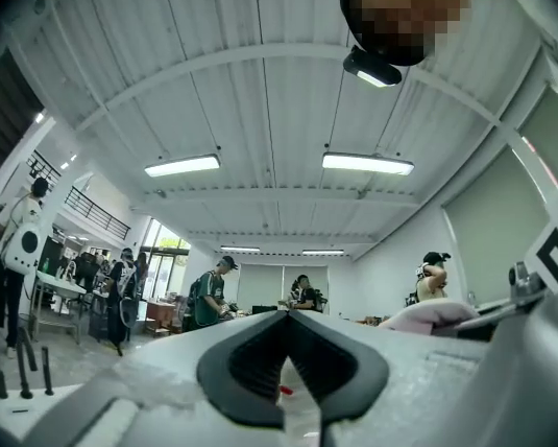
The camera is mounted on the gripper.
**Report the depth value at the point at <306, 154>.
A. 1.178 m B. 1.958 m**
B

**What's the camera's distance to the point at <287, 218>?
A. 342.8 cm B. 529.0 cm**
A

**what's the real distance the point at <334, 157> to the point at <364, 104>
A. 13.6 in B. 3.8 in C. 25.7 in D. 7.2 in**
C

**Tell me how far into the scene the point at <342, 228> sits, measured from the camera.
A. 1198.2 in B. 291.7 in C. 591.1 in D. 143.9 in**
D

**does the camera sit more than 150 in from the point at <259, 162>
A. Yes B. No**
B

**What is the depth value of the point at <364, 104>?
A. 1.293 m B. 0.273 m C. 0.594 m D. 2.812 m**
A

